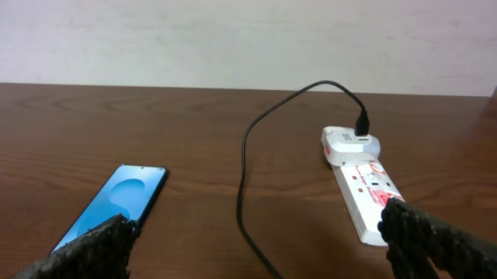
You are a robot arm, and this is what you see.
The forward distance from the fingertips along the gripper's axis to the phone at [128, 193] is 19.3cm.
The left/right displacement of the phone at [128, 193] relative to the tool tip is 15.4cm to the left.
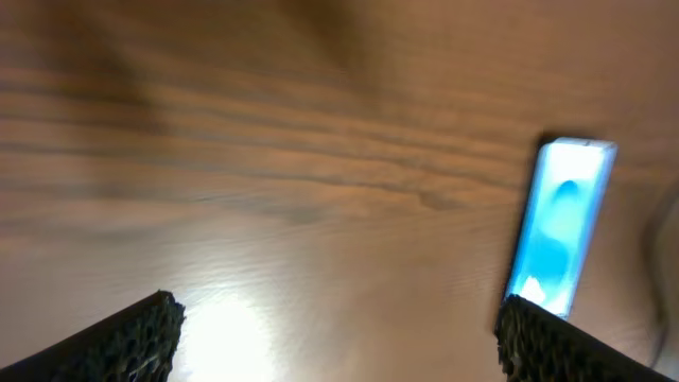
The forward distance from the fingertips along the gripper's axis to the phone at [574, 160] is 16.3cm.
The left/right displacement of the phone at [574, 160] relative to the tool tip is 17.0cm to the right.
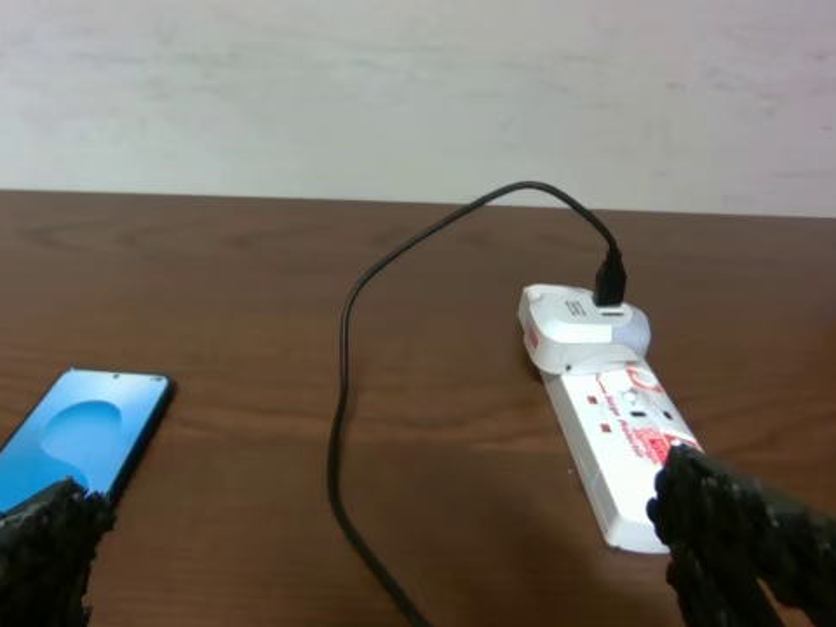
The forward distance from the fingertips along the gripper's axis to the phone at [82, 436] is 19.0cm.
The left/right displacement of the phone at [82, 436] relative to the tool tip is 15.6cm to the left.
